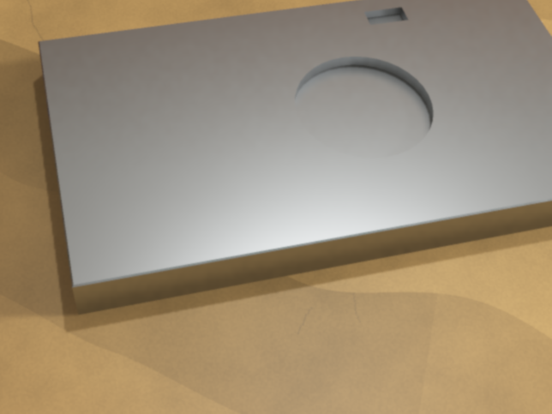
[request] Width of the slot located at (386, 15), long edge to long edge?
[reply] ~0.8 cm.
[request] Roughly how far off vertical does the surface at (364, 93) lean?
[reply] ~90 degrees.
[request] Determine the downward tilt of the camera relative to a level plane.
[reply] ~53 degrees.
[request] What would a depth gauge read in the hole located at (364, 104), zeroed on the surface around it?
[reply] ~0.4 cm.
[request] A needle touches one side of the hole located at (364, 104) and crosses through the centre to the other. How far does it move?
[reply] ~4.9 cm.
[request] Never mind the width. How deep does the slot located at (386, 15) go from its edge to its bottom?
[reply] ~0.3 cm.
